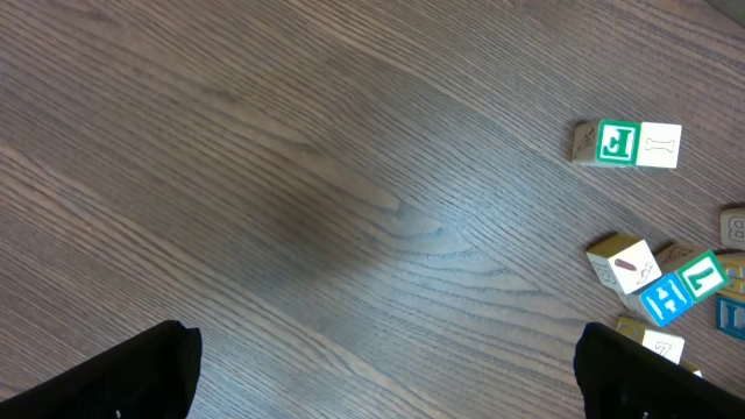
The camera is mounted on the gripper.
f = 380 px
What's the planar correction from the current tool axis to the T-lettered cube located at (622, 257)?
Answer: Right by 0.179 m, then down by 0.077 m.
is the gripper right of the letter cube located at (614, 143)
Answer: No.
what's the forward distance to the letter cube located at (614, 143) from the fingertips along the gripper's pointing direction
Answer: 0.187 m.
